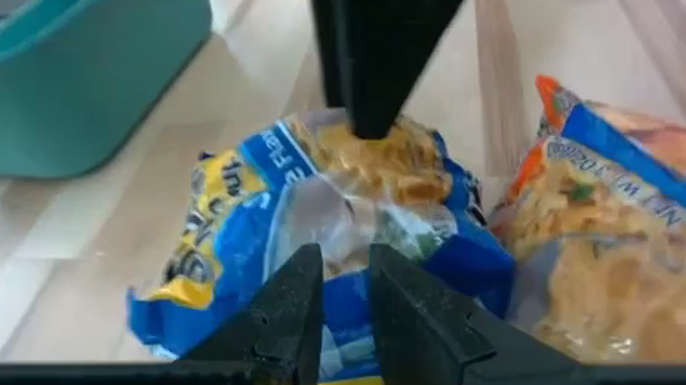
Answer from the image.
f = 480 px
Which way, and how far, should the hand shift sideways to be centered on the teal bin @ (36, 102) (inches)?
5.4 inches left
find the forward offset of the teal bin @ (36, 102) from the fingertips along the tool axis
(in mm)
Around 127 millimeters
